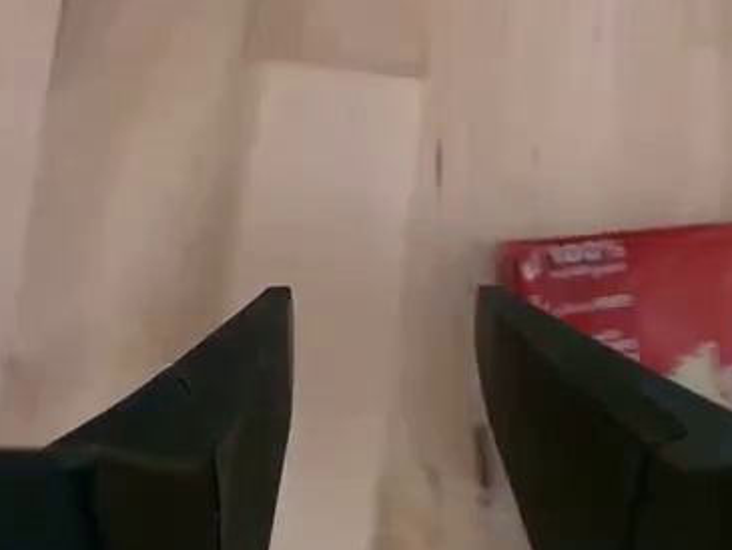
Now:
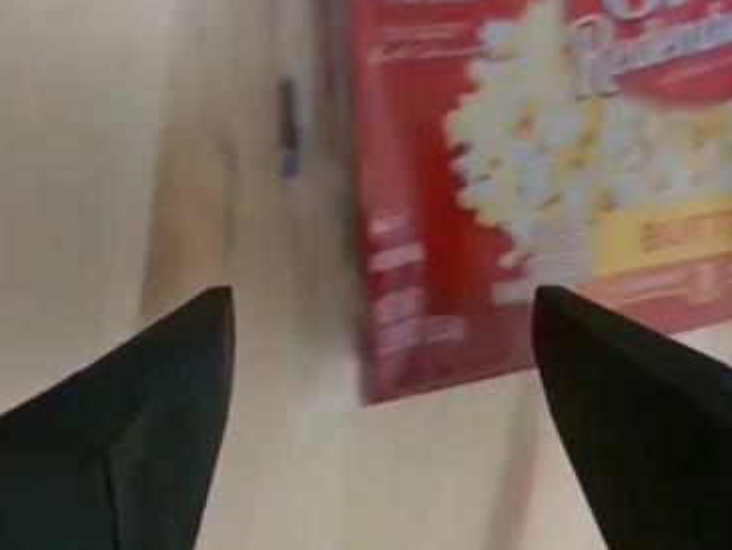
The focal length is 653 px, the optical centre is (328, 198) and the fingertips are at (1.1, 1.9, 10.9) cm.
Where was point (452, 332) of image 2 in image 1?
out of view
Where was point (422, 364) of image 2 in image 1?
out of view
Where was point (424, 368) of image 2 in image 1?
out of view
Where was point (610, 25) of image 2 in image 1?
out of view
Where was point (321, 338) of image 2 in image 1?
out of view
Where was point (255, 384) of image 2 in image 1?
out of view
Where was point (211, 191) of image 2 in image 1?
[422, 507]
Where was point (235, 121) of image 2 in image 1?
[436, 449]
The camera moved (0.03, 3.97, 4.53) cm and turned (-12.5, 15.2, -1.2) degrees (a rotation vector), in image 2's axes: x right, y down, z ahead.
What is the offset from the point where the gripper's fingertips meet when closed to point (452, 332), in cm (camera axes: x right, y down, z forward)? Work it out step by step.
Same point in image 1: out of view, so can't triangulate
Depth by eye ~ 12.4 cm
Right of the camera = (x - centre x) * depth / focal length = (452 - 328) * 12.4 / 653 = 2.4 cm
Down from the camera = (y - centre y) * depth / focal length = (332 - 198) * 12.4 / 653 = 2.5 cm
Offset = (right, down, depth) - fingertips = (2.4, 2.5, 12.4) - (1.1, 1.9, 10.9) = (1.3, 0.6, 1.5) cm
If I closed now, would that point be between the fingertips? maybe
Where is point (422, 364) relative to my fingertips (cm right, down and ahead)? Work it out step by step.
Same point in image 1: out of view, so can't triangulate
Depth by eye ~ 12.2 cm
Right of the camera = (x - centre x) * depth / focal length = (422 - 328) * 12.2 / 653 = 1.8 cm
Down from the camera = (y - centre y) * depth / focal length = (364 - 198) * 12.2 / 653 = 3.1 cm
Offset = (right, down, depth) - fingertips = (1.8, 3.1, 12.2) - (1.1, 1.9, 10.9) = (0.7, 1.2, 1.3) cm
If I closed now, would that point be between the fingertips? maybe
